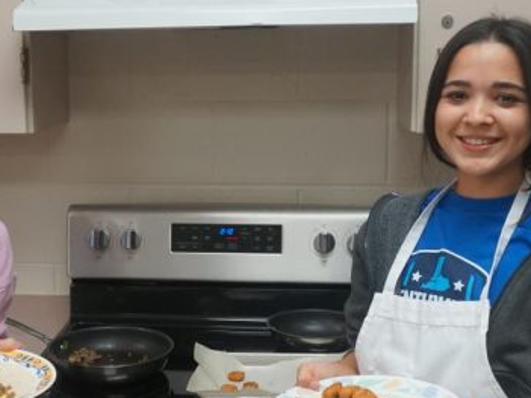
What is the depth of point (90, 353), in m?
1.701
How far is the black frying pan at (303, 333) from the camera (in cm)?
181.1
